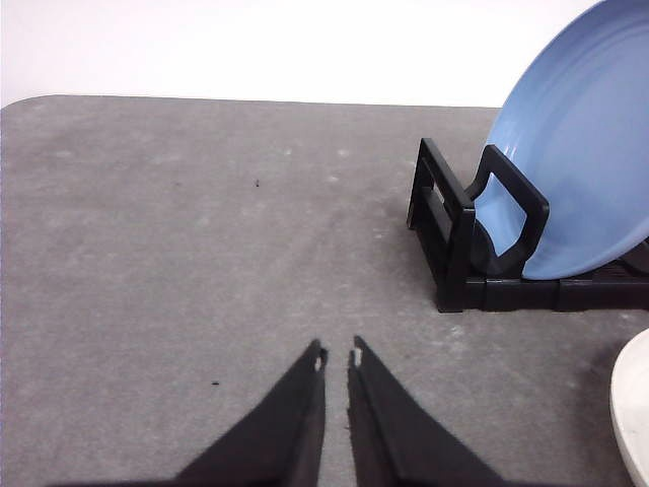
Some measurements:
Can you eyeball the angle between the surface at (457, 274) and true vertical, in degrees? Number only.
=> 1
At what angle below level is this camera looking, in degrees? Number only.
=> 33
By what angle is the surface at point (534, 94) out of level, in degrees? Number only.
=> 74
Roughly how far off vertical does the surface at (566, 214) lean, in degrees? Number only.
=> 23
